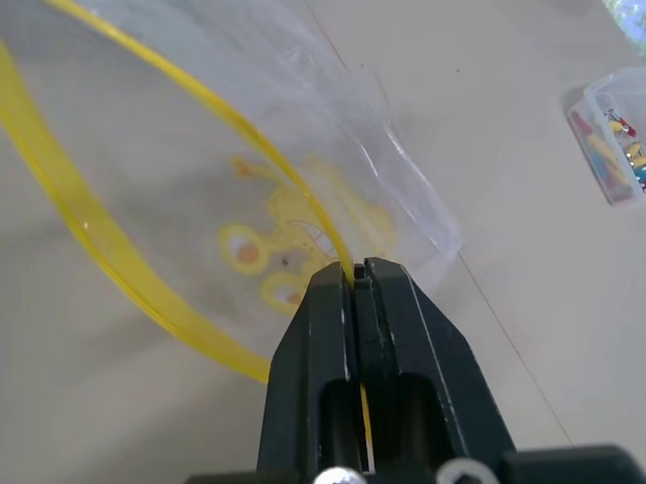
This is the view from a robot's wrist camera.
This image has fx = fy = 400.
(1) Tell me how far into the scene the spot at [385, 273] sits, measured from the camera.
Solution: Looks like 3.2 inches.
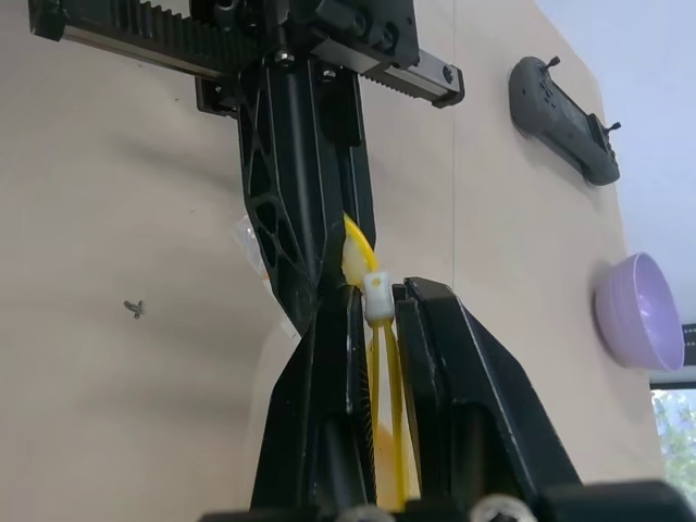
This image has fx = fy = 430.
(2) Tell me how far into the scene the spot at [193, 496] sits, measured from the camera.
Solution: Looks like 6.2 inches.
